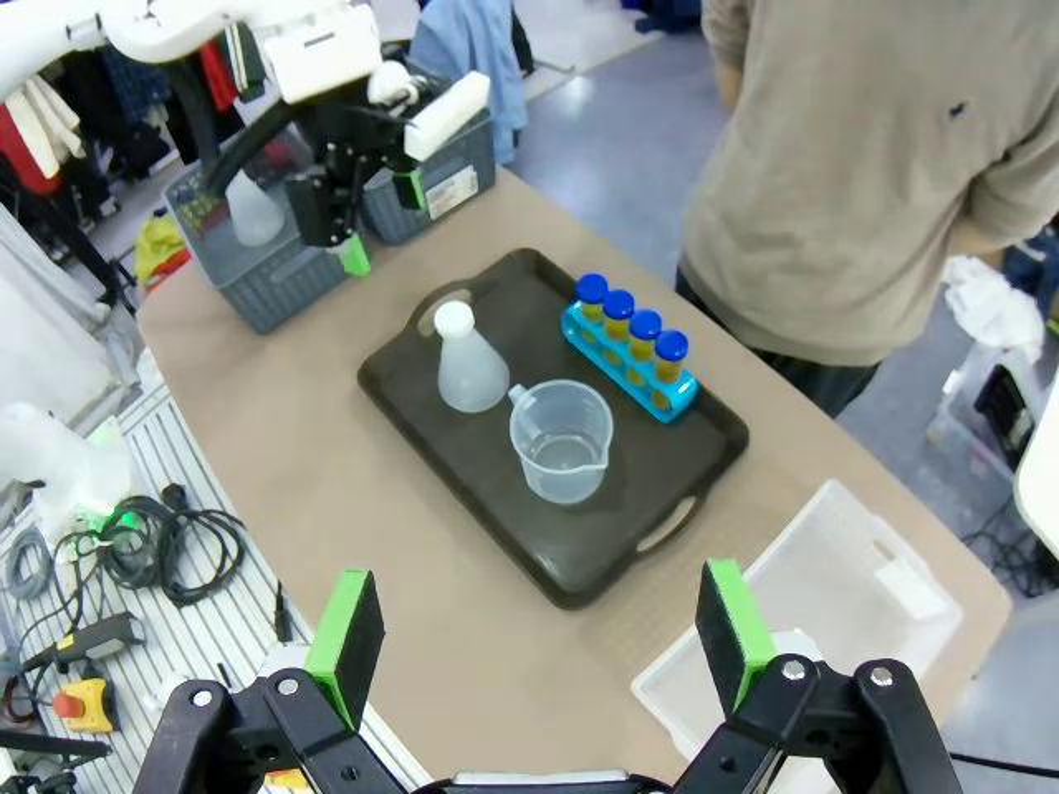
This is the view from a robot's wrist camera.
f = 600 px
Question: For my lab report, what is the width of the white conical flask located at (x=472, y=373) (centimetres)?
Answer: It's about 6.7 cm across.

